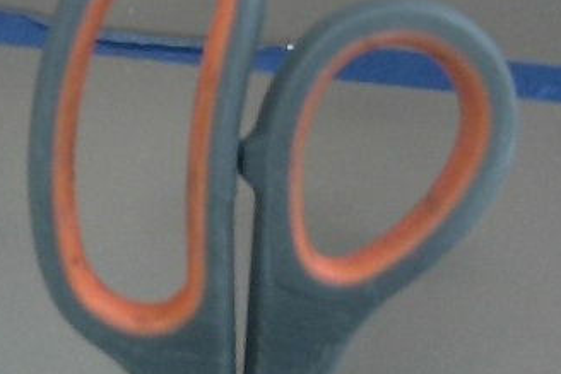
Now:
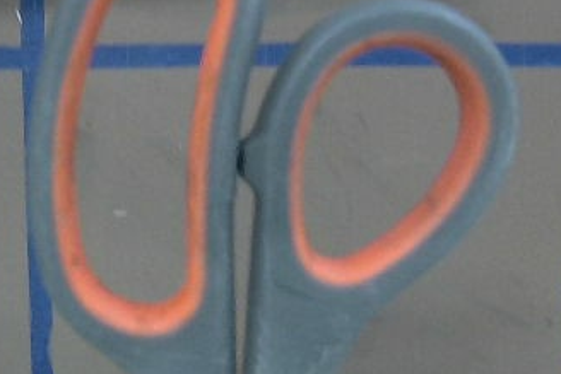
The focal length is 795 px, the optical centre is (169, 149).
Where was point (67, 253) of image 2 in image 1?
moved
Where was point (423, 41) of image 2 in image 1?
moved
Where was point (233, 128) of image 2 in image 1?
moved
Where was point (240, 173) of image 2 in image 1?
moved
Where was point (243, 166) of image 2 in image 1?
moved
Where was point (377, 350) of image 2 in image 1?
out of view
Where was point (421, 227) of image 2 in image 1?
moved
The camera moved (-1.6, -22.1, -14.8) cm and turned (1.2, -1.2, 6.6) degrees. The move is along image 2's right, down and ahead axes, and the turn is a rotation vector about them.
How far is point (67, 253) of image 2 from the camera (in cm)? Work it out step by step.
Same point in image 1: it moved, so can't triangulate
Depth ≈ 14.9 cm
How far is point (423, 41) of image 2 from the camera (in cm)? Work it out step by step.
Same point in image 1: it moved, so can't triangulate
Depth ≈ 14.0 cm
